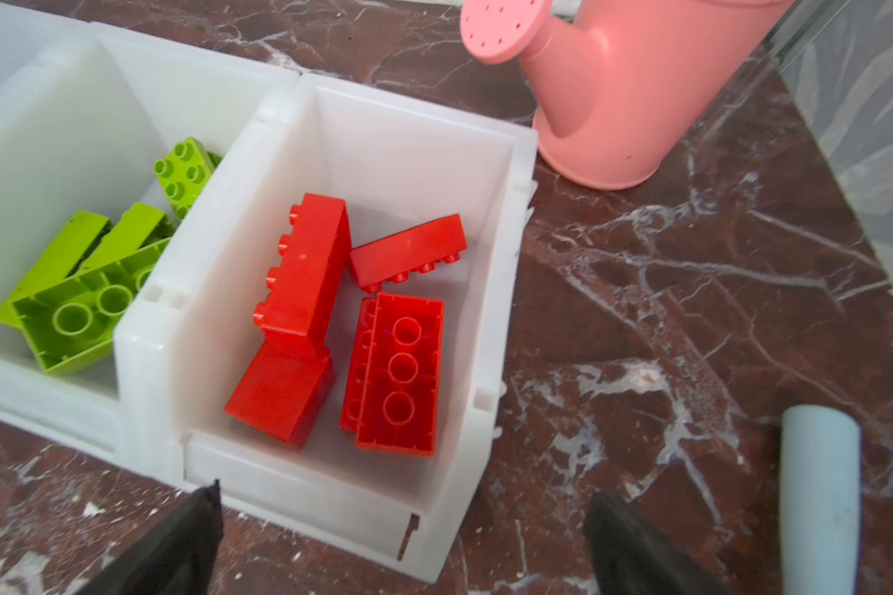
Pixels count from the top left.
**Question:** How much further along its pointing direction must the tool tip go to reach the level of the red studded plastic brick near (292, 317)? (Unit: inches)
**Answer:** around 2.6 inches

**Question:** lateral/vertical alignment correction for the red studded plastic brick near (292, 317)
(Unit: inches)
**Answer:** left by 1.6 inches and up by 0.5 inches

